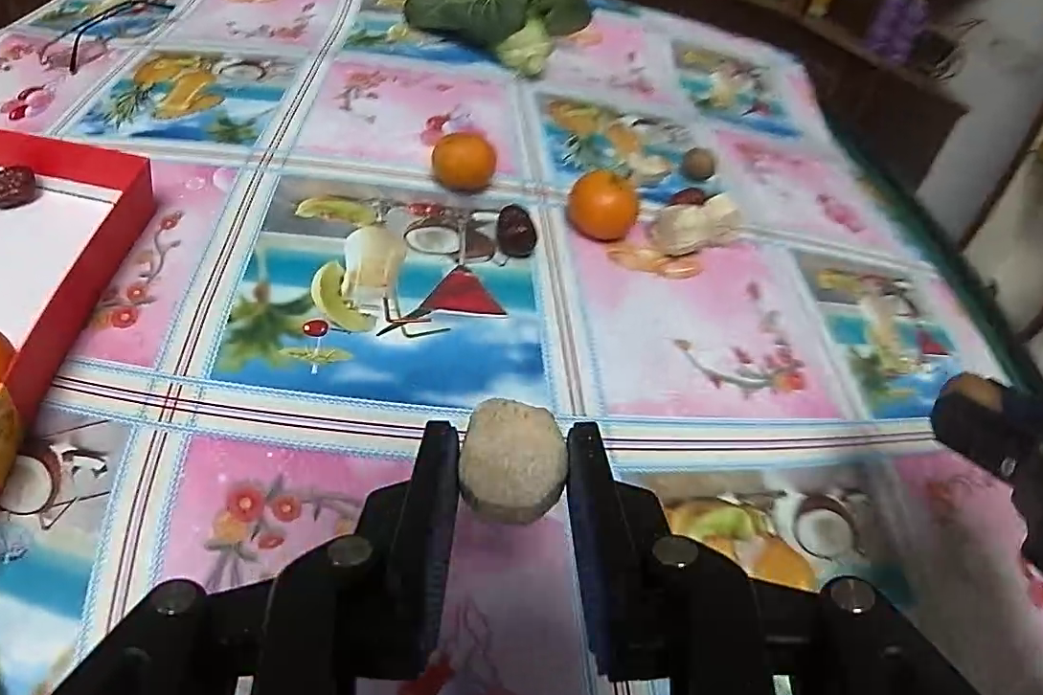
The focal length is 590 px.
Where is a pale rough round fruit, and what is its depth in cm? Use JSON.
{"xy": [514, 465], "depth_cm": 11.1}
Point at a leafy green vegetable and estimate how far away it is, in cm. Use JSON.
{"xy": [510, 9], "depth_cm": 40.6}
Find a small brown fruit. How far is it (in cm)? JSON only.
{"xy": [698, 164], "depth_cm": 35.8}
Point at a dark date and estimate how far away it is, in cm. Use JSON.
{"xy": [9, 188], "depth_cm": 19.8}
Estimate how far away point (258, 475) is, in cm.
16.6
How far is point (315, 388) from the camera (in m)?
0.20
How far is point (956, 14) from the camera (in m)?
1.18
